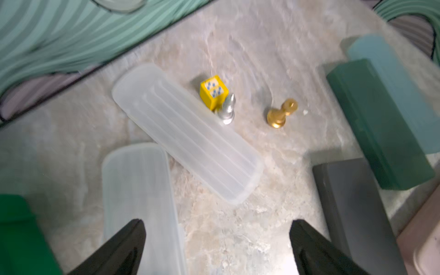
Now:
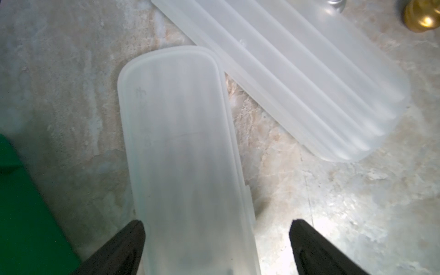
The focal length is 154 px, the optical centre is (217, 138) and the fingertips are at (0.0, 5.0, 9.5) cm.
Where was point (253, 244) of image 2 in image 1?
[186, 264]
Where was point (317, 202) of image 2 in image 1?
[227, 230]
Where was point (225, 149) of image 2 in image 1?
[167, 201]
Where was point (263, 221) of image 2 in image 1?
[194, 247]
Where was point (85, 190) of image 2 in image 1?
[69, 238]
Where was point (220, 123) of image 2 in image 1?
[165, 185]
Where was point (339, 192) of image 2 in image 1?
[240, 222]
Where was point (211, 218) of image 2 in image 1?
[158, 248]
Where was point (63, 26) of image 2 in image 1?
[67, 128]
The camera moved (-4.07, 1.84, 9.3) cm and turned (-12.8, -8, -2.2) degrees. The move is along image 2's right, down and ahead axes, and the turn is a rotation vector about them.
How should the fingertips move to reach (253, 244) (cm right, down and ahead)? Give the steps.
In image 1: (186, 264)
Lens distortion: small
With the camera's turn undone = (186, 264) rotated by (12.8, 8, 2.2) degrees = (207, 212)
Parallax in x = 207 - 253 = -46 px
Pixels from centre = 207 - 217 = -10 px
Depth = (focal length * move right - pixels from centre * move ahead) / parallax = (154 * (-4.07) - (-10) * 9.3) / (-46) = (-626.78 - (-93)) / (-46) = -533.78 / (-46) = 11.6 cm
Right of the camera ≈ 2.7 cm
Down from the camera ≈ 7.5 cm
From the fingertips = (right, down, depth) - fingertips = (2.7, 7.5, 11.6) - (0.0, 5.0, 9.5) = (2.7, 2.5, 2.1) cm
Would closing now pinch that exact spot? no
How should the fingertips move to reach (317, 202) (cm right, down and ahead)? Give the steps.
In image 1: (227, 230)
Lens distortion: small
With the camera's turn undone = (227, 230) rotated by (12.8, 8, 2.2) degrees = (244, 190)
Parallax in x = 244 - 317 = -73 px
Pixels from centre = 244 - 217 = 27 px
Depth = (focal length * move right - pixels from centre * move ahead) / parallax = (154 * (-4.07) - 27 * 9.3) / (-73) = (-626.78 - 251.1) / (-73) = -877.88 / (-73) = 12.0 cm
Right of the camera ≈ 7.7 cm
Down from the camera ≈ 4.7 cm
From the fingertips = (right, down, depth) - fingertips = (7.7, 4.7, 12.0) - (0.0, 5.0, 9.5) = (7.7, -0.3, 2.5) cm
Would closing now pinch that exact spot? no
